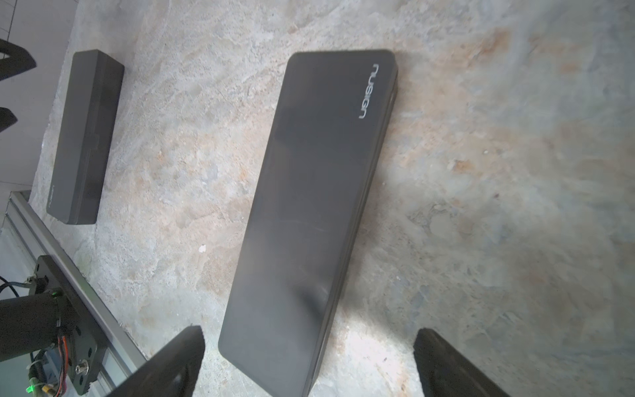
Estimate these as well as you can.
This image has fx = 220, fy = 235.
The sideways and vertical offset from the gripper's axis to the black case seen at (338, 91) is 0.017 m to the right and 0.086 m up.
The approach-axis offset between the TCP and the black case seen at (338, 91) is 0.089 m.
